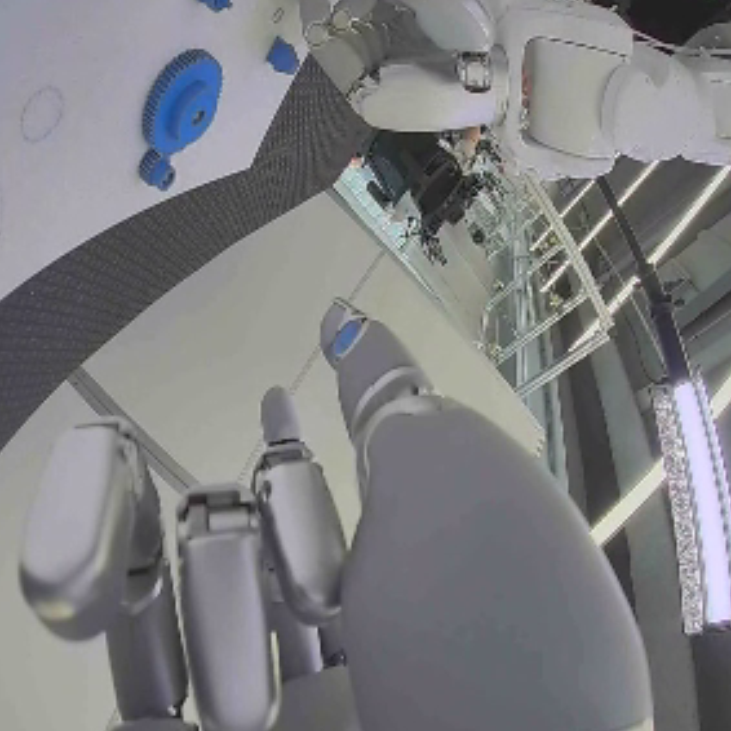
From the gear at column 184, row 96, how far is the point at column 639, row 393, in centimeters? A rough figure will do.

Somewhere around 306 cm.

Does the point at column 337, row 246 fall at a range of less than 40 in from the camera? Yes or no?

No.

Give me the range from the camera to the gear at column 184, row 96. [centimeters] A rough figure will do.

The camera is 20 cm from the gear at column 184, row 96.

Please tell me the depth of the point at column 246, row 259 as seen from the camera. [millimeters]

Around 992 mm.

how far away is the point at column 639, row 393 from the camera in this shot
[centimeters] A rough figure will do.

Its depth is about 225 cm.

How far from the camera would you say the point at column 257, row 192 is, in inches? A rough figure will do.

Depth: 19 in.

